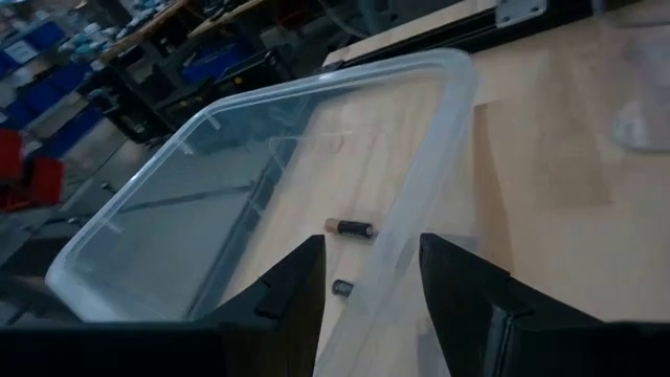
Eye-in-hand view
How far apart are the fingertips and the small battery seen at (340, 226)?
A. 49.4 centimetres
B. 22.7 centimetres
C. 4.8 centimetres
D. 10.4 centimetres
Answer:
B. 22.7 centimetres
